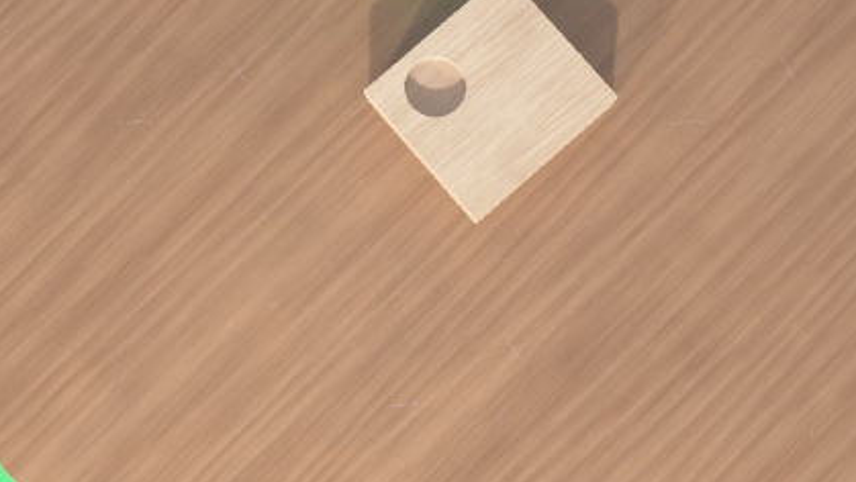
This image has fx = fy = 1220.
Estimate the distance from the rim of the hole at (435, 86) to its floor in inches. 0.5
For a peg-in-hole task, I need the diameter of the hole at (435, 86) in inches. 1.6
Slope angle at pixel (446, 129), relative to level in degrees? 0
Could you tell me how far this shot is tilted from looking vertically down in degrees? 3
